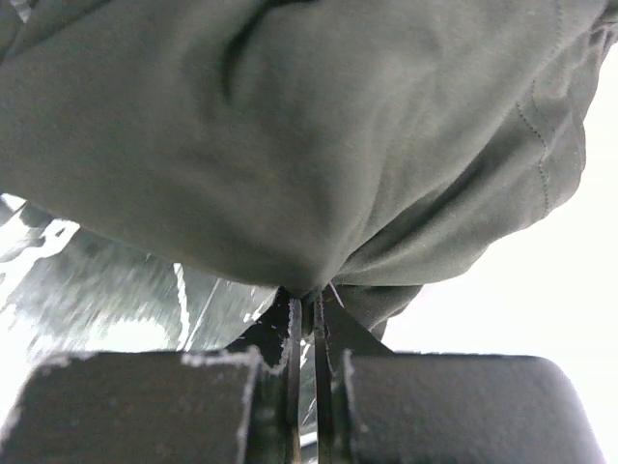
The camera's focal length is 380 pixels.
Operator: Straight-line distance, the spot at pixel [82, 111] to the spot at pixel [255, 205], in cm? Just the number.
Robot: 5.0
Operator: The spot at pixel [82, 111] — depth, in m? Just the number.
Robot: 0.085
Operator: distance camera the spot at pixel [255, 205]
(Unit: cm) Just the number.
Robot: 11.5
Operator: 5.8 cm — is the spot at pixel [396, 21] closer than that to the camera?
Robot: no
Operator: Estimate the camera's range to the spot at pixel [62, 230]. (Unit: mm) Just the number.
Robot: 101
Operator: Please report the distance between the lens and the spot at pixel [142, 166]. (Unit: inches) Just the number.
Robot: 3.8
